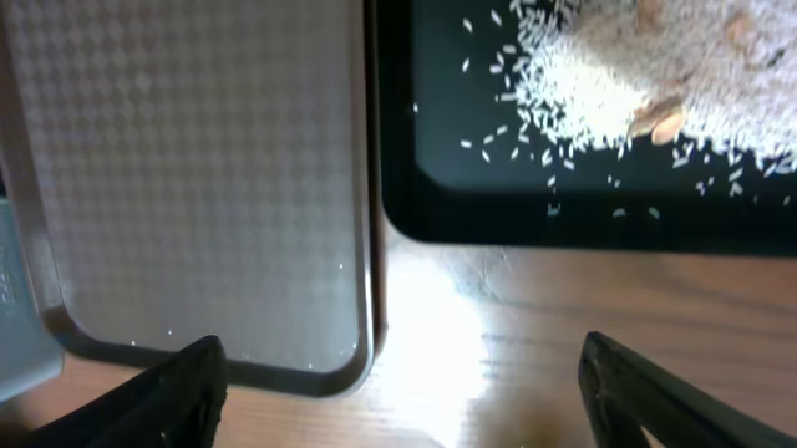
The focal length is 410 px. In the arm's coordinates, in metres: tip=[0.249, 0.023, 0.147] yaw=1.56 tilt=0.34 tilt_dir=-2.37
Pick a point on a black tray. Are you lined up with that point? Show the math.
Black tray: at (457, 199)
Where the gripper would land: (452, 247)
Gap right in the image ~ -0.001 m
Gap up in the image ~ 0.020 m
Image right, in the arm's axes = (cos(yaw), sin(yaw)) = (cos(1.56), sin(1.56)) = (0.011, 1.000)
Image up, in the arm's axes = (-sin(yaw), cos(yaw)) = (-1.000, 0.011)
Move = gap right * image right + gap up * image up = -0.001 * (0.011, 1.000) + 0.020 * (-1.000, 0.011) = (-0.020, -0.001) m
New position = tip + move = (0.249, 0.023) + (-0.020, -0.001) = (0.229, 0.022) m
Distance to move = sqrt((-0.020)**2 + (-0.001)**2) = 0.02002 m
Lined up (within 0.02 m)? 0.02002 >= 0.02, so no
